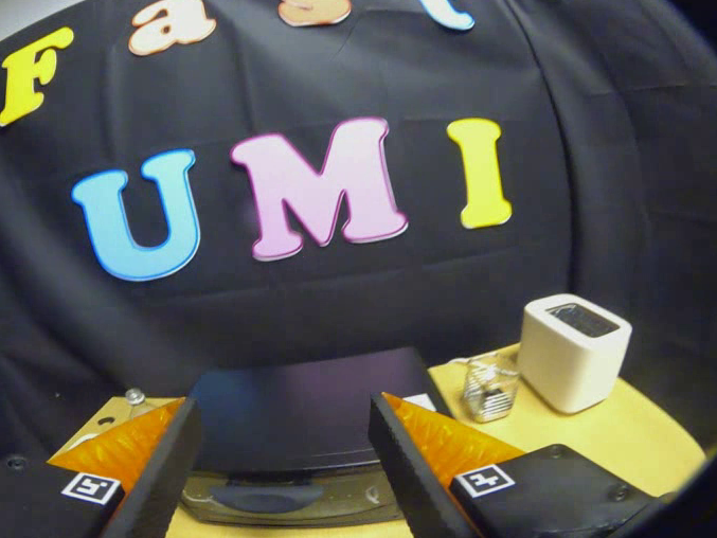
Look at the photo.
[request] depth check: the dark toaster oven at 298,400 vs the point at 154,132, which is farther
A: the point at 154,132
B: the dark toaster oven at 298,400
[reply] A
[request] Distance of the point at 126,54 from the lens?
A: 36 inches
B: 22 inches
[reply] B
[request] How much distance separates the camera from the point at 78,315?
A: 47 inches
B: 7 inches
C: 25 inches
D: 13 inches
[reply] C
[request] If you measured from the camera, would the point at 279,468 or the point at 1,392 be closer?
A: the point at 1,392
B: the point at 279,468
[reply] B
